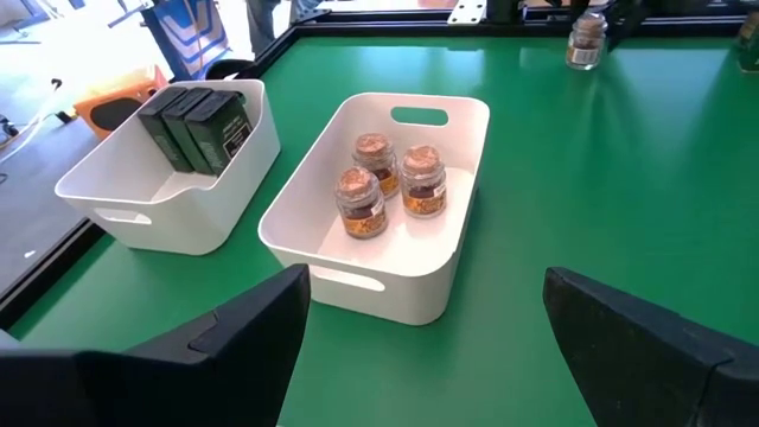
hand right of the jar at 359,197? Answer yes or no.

Yes

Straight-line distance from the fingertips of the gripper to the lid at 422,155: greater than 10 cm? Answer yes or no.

Yes

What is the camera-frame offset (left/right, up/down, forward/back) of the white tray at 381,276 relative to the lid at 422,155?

Left 3.5 cm, down 9.0 cm, back 8.9 cm

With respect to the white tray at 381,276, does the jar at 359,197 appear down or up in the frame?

Up

